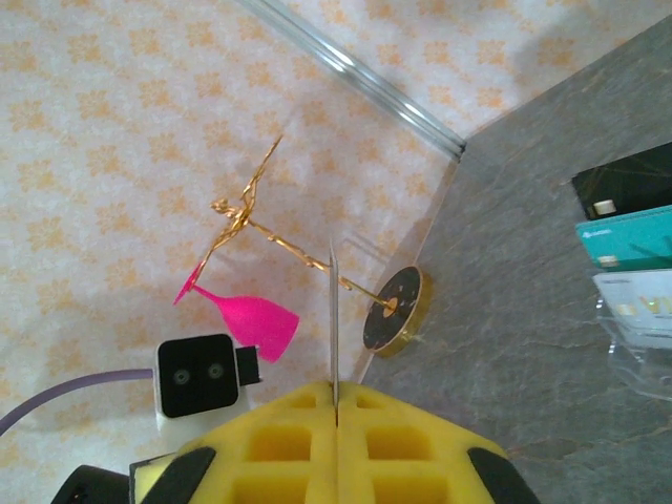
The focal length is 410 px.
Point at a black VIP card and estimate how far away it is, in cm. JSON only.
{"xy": [631, 184], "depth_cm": 24.7}
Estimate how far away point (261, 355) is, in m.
0.601
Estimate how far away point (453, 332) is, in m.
0.506
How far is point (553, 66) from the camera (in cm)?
61.0
